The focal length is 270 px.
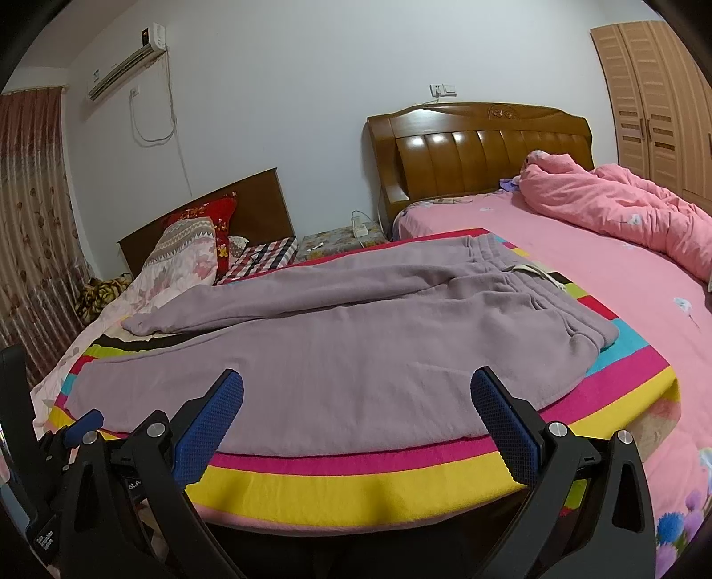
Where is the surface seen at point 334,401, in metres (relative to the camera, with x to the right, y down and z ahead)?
(-0.021, 0.102, 0.247)

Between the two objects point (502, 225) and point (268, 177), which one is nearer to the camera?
point (502, 225)

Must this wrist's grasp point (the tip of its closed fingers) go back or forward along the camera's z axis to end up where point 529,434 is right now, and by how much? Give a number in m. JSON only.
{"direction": "back", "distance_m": 0.066}

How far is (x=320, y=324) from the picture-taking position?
37.7 cm

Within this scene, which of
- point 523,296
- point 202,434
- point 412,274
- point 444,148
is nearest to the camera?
point 202,434

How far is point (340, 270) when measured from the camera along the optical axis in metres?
0.519

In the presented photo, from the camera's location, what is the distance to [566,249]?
608 millimetres

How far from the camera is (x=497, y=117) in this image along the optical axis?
1286 mm

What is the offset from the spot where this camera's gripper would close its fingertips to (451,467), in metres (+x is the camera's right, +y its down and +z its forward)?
(0.069, 0.092, 0.037)

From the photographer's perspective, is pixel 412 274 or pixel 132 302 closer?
pixel 412 274

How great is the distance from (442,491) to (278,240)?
1690 millimetres

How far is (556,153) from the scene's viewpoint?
51.43 inches

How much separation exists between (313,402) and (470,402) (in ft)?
0.477

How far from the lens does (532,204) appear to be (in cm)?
95.3

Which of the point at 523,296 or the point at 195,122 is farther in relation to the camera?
the point at 195,122

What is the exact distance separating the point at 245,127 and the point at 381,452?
1788mm

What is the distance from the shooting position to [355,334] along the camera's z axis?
33.6cm

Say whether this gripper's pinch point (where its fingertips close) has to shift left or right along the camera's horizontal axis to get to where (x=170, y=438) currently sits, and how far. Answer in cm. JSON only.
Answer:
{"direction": "left", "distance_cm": 5.7}

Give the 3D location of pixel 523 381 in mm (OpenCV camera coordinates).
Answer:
(144, 76, 199)

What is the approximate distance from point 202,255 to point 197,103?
42.75 inches

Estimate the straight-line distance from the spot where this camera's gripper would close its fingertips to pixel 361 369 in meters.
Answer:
0.157

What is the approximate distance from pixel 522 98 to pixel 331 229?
164.6 centimetres

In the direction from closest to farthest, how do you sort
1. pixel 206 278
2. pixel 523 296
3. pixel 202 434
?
pixel 202 434
pixel 523 296
pixel 206 278

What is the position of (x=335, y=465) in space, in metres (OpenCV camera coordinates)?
(-0.017, 0.138, 0.191)

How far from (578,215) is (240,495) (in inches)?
44.15

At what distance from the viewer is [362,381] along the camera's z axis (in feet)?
0.863

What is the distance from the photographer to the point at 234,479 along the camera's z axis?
18.5cm
